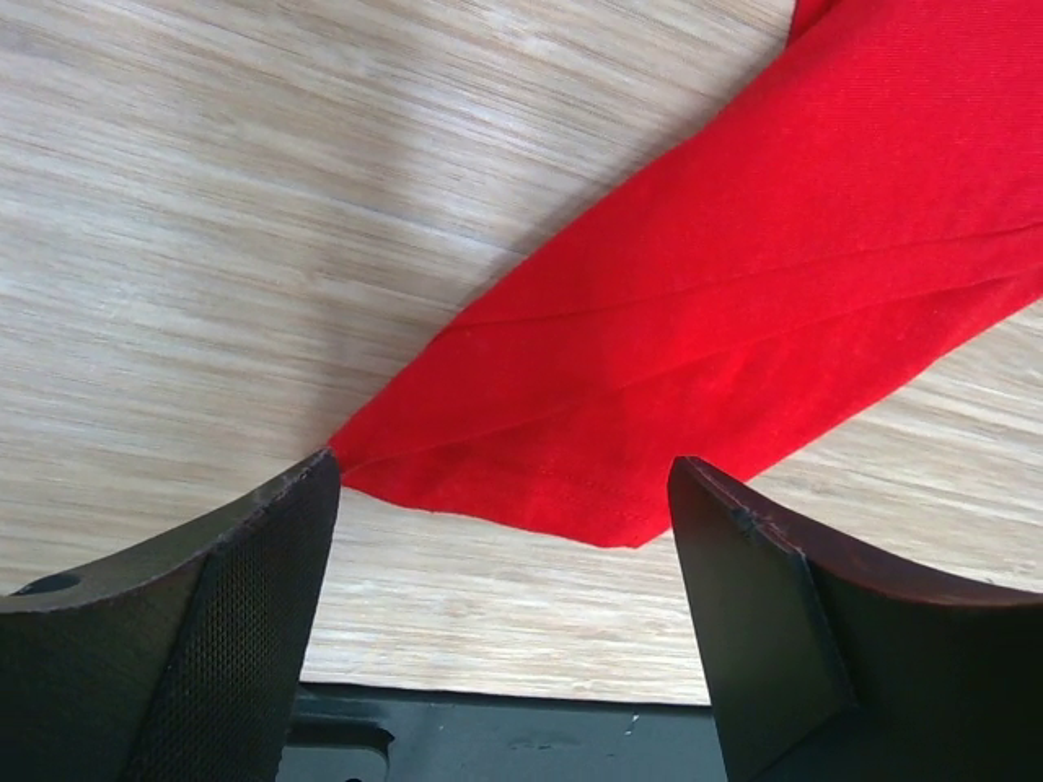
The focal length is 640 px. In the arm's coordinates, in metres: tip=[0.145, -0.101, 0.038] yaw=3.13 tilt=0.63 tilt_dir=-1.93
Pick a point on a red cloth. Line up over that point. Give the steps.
Red cloth: pixel (841, 228)
Where the gripper would land: (484, 431)
Gap right in the image ≈ 0.104 m
Gap up in the image ≈ 0.054 m
Image right, in the arm's axes = (cos(yaw), sin(yaw)) = (cos(3.13), sin(3.13)) = (-1.000, 0.012)
Image up, in the arm's axes = (-sin(yaw), cos(yaw)) = (-0.012, -1.000)
Move = gap right * image right + gap up * image up = 0.104 * (-1.000, 0.012) + 0.054 * (-0.012, -1.000) = (-0.105, -0.053) m
New position = tip + move = (0.145, -0.101) + (-0.105, -0.053) = (0.040, -0.154) m
Length of the move = sqrt((-0.105)^2 + (-0.053)^2) = 0.118 m
Lined up to begin with (within 0.02 m)? 0.118 >= 0.02, so no
